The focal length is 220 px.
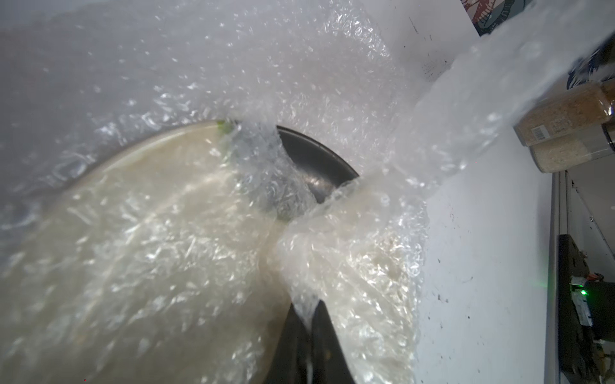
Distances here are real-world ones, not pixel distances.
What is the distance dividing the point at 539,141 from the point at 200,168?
1.563ft

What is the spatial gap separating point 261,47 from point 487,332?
0.26 metres

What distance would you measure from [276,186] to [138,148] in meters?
0.06

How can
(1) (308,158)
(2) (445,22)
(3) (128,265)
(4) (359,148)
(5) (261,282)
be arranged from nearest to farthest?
(3) (128,265) < (5) (261,282) < (1) (308,158) < (4) (359,148) < (2) (445,22)

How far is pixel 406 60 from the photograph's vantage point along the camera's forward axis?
0.22 meters

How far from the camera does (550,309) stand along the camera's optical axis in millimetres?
246

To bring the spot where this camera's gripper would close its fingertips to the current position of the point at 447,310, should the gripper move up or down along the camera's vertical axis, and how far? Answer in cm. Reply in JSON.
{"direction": "down", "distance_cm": 3.4}

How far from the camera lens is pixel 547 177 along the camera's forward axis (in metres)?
0.38

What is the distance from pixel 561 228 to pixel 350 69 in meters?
0.42

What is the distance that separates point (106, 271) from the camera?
0.07 m

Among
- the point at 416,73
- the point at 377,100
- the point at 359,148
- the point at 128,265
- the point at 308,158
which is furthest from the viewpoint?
the point at 416,73

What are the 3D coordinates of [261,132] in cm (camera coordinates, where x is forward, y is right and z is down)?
(10.7, -2.2, -2.6)

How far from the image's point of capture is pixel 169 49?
3.92 inches

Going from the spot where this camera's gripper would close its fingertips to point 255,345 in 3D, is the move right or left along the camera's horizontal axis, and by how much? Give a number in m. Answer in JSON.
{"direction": "left", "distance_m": 0.020}

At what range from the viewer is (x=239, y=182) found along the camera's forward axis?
0.312ft

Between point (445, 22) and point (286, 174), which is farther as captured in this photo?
point (445, 22)

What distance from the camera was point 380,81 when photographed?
0.18 m

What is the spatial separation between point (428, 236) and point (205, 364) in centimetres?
16.0

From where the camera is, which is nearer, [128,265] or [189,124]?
[128,265]

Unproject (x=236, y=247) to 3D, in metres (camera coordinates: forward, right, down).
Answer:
(0.090, -0.029, 0.023)

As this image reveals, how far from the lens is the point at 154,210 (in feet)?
0.25

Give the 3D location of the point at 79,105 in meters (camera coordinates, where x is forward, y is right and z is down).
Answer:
(0.079, -0.083, -0.029)

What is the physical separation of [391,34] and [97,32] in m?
0.23

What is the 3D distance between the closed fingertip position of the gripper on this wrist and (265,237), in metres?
0.04

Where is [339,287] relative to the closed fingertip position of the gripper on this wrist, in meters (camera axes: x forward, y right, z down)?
(0.009, 0.016, -0.006)

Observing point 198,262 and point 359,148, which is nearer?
point 198,262

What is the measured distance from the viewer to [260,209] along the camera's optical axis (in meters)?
0.10
